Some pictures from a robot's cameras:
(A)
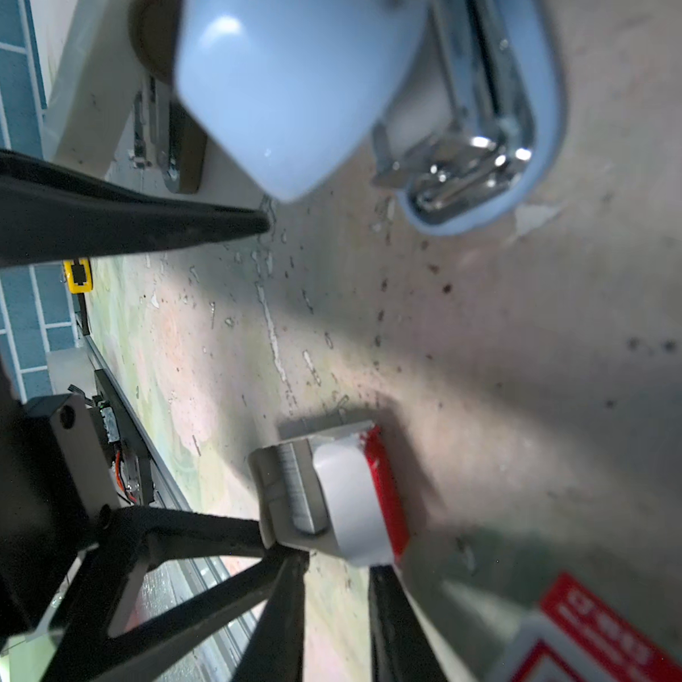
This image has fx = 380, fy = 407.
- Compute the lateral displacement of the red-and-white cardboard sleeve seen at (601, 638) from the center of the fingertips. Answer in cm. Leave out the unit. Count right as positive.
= +4.0
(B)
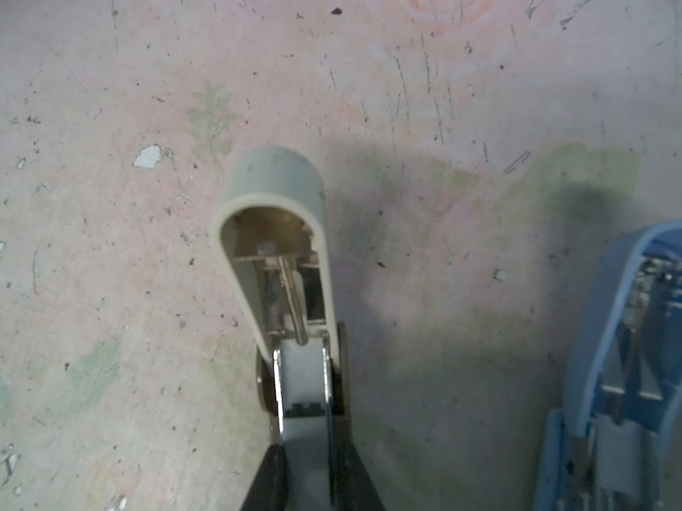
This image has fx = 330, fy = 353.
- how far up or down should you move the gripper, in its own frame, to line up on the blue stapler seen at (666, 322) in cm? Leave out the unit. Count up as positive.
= +3.5
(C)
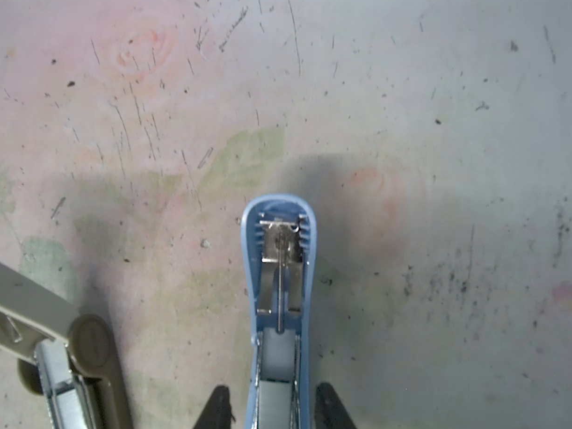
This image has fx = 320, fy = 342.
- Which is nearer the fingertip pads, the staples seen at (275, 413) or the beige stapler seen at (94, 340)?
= staples
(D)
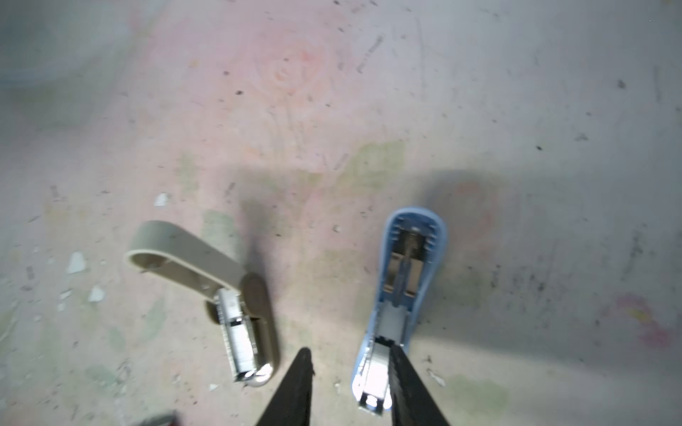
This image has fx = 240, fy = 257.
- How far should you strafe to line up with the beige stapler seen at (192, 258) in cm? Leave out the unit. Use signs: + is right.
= -7.5
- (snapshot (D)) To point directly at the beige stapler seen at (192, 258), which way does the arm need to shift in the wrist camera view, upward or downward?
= up
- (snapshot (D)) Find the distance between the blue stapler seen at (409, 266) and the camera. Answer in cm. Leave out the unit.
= 12.4
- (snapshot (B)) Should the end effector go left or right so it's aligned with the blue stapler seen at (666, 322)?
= right
